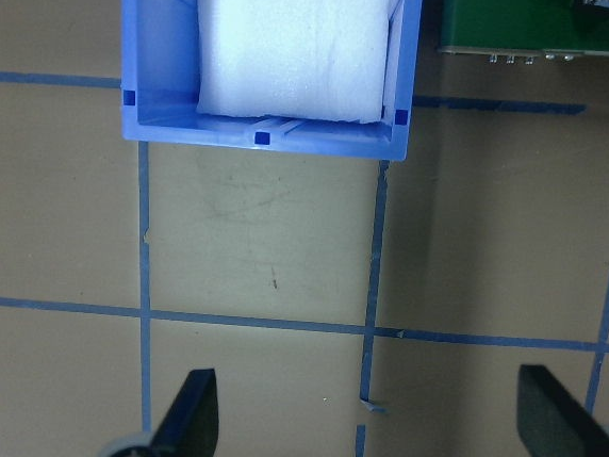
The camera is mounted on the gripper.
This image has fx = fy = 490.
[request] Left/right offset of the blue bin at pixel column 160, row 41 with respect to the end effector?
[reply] Around 5.4 inches left.
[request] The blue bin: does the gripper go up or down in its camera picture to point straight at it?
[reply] Move up in the image.
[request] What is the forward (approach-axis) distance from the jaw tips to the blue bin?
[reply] About 9.0 inches along the axis.
